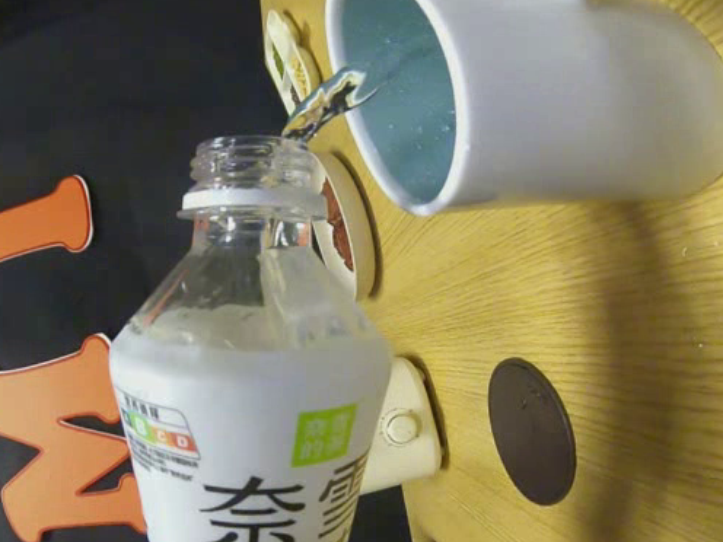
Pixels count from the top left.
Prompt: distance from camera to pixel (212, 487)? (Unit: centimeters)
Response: Roughly 7.4 centimeters from the viewpoint.

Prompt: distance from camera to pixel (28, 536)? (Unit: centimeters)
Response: Roughly 54.4 centimeters from the viewpoint.

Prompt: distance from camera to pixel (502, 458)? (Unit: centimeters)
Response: Roughly 29.0 centimeters from the viewpoint.

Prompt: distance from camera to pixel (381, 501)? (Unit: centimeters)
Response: Roughly 67.1 centimeters from the viewpoint.

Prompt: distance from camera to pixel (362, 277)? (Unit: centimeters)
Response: Roughly 51.4 centimeters from the viewpoint.

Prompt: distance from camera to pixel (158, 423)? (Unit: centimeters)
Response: Roughly 7.3 centimeters from the viewpoint.

